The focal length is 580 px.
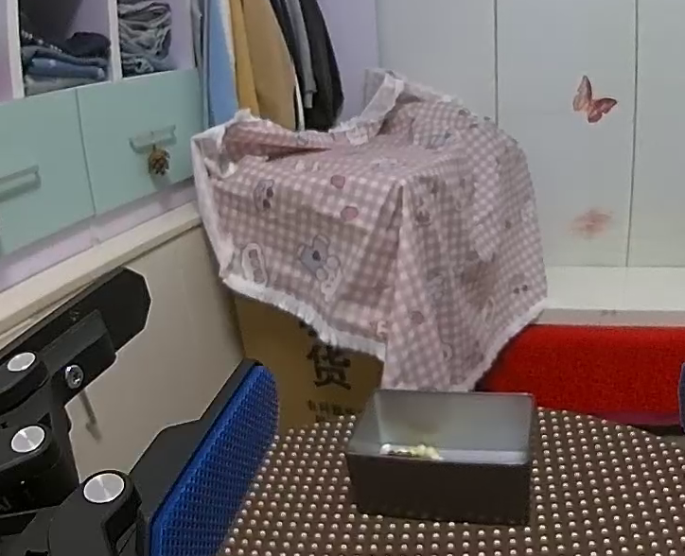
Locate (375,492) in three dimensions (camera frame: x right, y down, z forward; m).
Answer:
(0.020, 0.173, 0.451)

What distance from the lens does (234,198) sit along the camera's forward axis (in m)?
1.162

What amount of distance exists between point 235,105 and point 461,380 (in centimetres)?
78.0

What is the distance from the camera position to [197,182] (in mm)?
1175

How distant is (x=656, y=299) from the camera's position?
1.381m

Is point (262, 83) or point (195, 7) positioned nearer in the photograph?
point (195, 7)

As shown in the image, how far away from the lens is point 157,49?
48.35 inches

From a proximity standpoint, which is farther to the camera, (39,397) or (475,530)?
(475,530)

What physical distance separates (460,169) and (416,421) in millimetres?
792

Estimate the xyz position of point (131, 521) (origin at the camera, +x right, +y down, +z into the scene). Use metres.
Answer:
(-0.034, 0.038, 0.082)

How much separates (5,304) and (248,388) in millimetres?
888

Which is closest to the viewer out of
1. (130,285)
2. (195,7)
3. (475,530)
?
(130,285)

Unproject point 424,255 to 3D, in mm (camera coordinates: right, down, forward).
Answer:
(149, -40, 1059)

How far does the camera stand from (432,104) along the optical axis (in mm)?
1532

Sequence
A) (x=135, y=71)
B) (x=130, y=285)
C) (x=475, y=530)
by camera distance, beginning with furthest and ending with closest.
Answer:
(x=135, y=71), (x=475, y=530), (x=130, y=285)

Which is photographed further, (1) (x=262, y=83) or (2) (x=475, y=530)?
(1) (x=262, y=83)

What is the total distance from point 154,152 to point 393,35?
855 mm

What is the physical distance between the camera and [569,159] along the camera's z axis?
61.72 inches

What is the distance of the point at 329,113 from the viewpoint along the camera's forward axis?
5.258 feet

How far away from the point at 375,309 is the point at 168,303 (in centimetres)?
40.7

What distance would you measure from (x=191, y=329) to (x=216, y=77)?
558 mm

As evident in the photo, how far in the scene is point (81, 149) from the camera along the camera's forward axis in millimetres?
1000

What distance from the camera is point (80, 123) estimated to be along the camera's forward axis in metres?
0.986
